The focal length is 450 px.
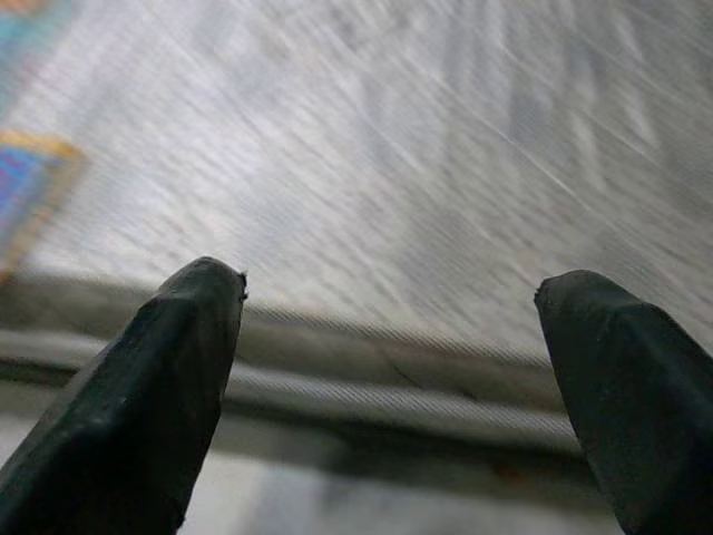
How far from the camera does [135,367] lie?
6.1 centimetres

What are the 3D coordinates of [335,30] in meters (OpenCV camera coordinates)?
(-0.025, -0.270, 0.533)

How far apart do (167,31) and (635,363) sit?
1.947ft

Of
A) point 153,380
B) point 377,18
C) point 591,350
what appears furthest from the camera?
point 377,18

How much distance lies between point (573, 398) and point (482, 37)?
0.544m

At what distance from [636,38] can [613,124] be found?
0.529 feet

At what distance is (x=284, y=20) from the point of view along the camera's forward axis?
53.9 centimetres

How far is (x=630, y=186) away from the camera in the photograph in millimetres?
436

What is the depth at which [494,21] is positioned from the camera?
0.553 metres

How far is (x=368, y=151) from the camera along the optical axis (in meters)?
0.444

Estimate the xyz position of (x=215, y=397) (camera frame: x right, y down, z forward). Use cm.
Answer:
(-2.6, 2.5, 8.5)

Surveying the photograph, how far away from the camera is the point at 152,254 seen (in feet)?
1.258

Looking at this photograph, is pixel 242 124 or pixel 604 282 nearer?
pixel 604 282

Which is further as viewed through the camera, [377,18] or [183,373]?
[377,18]

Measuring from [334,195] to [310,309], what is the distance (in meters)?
0.113

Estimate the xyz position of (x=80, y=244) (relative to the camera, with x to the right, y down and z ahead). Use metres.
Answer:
(-0.234, -0.016, 0.388)

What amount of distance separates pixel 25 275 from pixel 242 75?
0.928ft

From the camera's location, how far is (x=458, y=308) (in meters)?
0.366

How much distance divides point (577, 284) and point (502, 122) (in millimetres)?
420

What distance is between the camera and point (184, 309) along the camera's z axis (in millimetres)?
72

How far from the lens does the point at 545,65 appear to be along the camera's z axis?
0.519m

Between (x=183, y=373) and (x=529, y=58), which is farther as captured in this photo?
(x=529, y=58)

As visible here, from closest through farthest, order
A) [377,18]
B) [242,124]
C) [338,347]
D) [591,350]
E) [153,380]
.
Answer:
[153,380]
[591,350]
[338,347]
[242,124]
[377,18]
